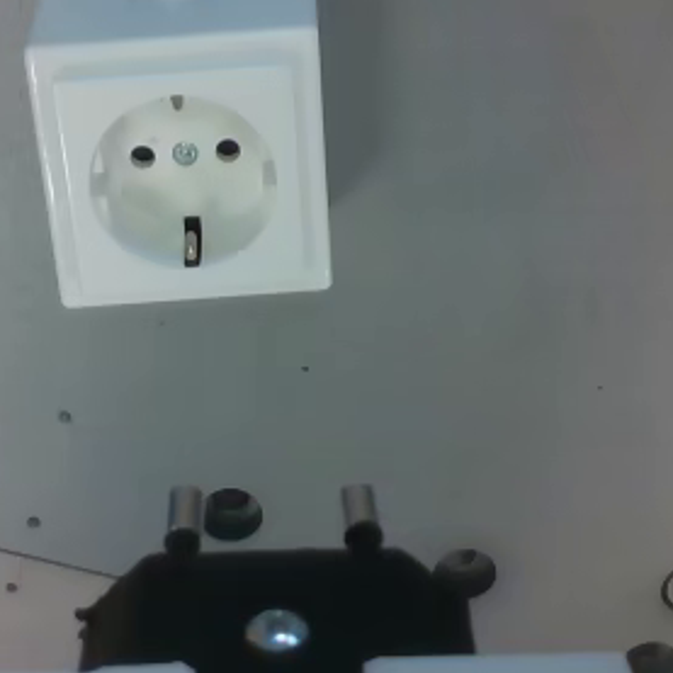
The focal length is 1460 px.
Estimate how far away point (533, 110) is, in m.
0.356
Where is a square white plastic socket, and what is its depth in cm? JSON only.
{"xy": [176, 83], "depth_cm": 29.9}
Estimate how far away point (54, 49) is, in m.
0.300
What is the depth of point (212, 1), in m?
0.320
